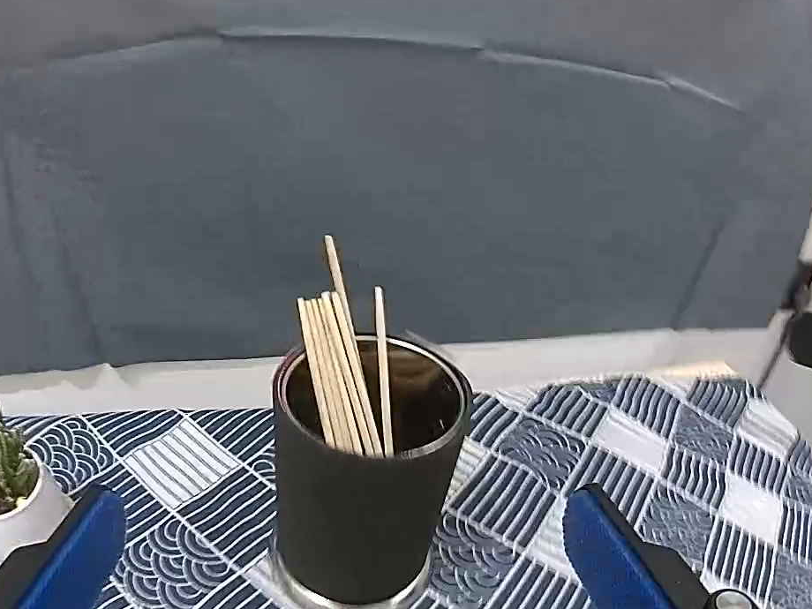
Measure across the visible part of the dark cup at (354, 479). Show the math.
Physical size ≈ 9.7 cm
Edge pixels: (275, 481), (450, 478)
Apparent size = √((450 - 275)² + (481 - 478)²) = 175 px
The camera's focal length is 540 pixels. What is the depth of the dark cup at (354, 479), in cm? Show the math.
Distance = focal length × physical size / apparent size = 540 × 9.7 / 175 = 29.9 cm
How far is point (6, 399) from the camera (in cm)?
52.9
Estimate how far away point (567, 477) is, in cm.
45.2
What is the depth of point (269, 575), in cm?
36.5
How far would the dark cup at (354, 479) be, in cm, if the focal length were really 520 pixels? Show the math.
Distance = focal length × physical size / apparent size = 520 × 9.7 / 175 = 28.8 cm
